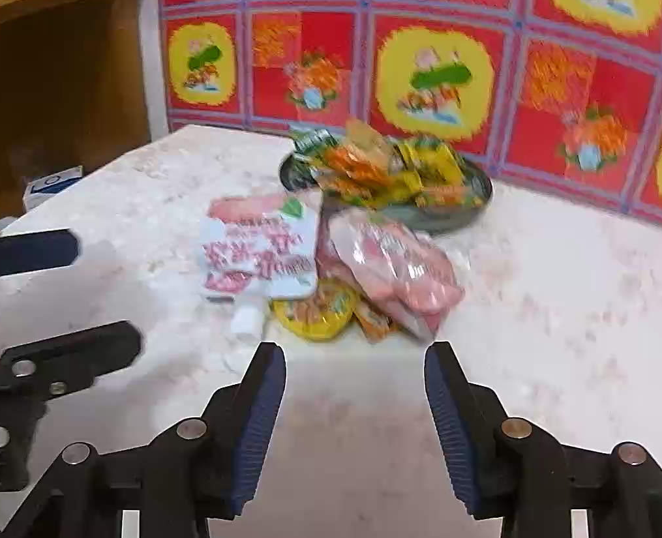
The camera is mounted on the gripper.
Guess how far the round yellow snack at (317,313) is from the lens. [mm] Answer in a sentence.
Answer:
The depth of the round yellow snack at (317,313) is 195 mm.
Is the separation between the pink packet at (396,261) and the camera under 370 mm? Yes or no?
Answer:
Yes.
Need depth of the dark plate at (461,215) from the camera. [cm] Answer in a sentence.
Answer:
Seen from the camera, the dark plate at (461,215) lies at a depth of 26.2 cm.
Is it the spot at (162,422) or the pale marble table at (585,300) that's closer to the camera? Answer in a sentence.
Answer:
Comparing the spot at (162,422) with the pale marble table at (585,300), the nearer to the camera is the spot at (162,422).
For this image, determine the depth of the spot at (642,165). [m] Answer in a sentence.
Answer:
The spot at (642,165) sits 0.287 m from the camera.
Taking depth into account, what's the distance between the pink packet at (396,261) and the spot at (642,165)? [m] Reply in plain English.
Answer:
Straight-line distance, the pink packet at (396,261) to the spot at (642,165): 0.301 m.
